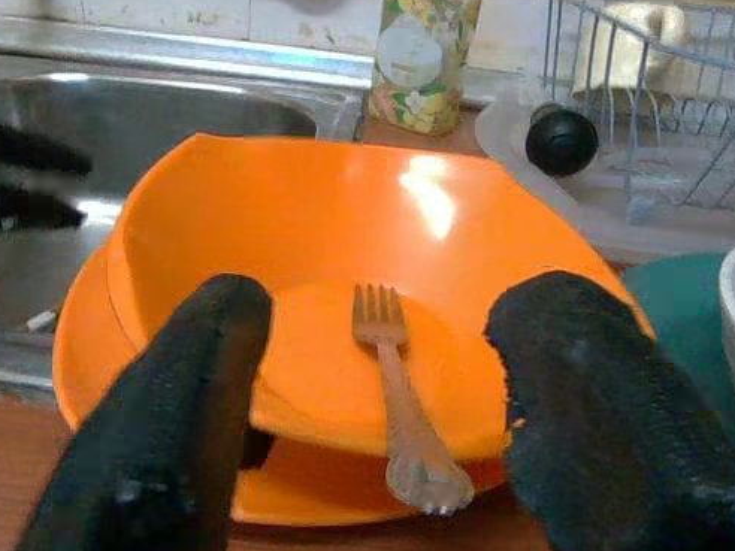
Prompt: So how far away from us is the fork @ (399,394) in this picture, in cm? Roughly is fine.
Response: 20 cm.

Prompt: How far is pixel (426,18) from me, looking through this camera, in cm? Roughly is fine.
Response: Close to 47 cm.

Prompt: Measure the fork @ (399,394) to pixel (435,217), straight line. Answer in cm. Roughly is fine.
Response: Roughly 11 cm.

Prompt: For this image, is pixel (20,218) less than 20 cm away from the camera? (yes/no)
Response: No.

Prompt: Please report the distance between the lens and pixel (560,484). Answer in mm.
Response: 81 mm or so.

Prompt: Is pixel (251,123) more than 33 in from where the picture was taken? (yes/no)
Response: No.

